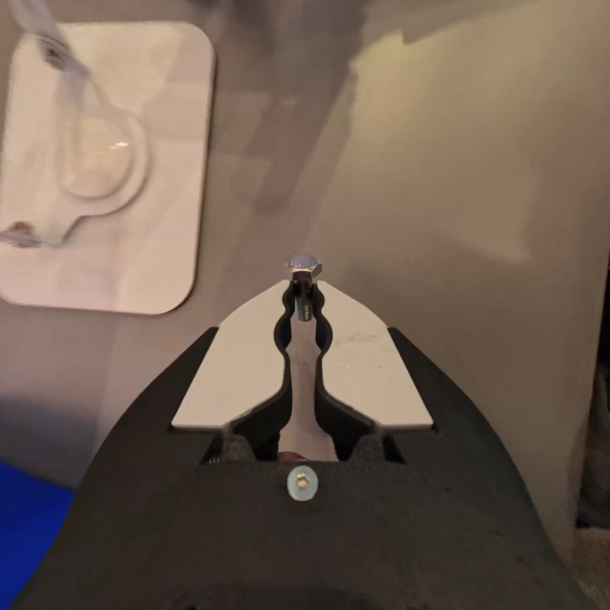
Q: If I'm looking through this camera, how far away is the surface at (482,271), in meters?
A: 0.18 m.
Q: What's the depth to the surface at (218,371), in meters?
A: 0.08 m.
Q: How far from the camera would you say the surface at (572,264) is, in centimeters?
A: 17 cm.
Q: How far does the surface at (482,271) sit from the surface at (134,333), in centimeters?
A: 26 cm.
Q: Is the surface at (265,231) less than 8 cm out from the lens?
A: No.
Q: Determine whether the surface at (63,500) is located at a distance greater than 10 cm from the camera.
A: Yes.
